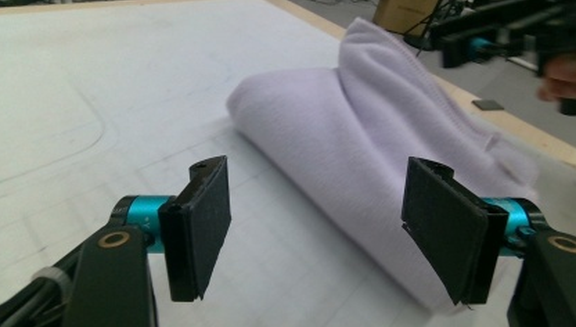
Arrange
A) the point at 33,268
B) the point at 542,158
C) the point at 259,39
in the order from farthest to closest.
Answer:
the point at 259,39
the point at 542,158
the point at 33,268

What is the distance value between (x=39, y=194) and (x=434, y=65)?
2471 millimetres

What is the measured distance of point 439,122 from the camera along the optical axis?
0.206 m

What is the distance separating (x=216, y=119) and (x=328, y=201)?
0.389ft

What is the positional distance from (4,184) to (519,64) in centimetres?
336.3

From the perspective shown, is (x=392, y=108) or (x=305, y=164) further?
(x=392, y=108)

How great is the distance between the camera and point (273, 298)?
15.2 centimetres

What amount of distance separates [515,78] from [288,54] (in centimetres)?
270.3

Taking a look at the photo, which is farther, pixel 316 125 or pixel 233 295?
pixel 316 125

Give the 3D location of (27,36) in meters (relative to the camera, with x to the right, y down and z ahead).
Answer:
(-0.242, -0.118, 0.278)

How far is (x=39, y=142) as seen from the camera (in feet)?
0.634

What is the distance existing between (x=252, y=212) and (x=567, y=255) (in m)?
0.150

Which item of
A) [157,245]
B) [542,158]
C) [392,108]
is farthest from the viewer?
[542,158]

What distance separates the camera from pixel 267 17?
439 mm

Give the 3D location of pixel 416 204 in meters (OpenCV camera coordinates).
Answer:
(0.042, 0.013, 0.099)

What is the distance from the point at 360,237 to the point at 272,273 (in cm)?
5.6

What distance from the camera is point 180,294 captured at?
74 millimetres

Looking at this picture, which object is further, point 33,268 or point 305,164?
point 305,164

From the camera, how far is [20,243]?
0.482ft

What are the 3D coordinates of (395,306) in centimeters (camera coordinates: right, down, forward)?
(5.8, 7.8, 16.2)

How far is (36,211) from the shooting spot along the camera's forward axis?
0.526 feet

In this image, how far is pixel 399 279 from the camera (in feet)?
0.552

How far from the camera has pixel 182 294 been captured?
0.074 metres
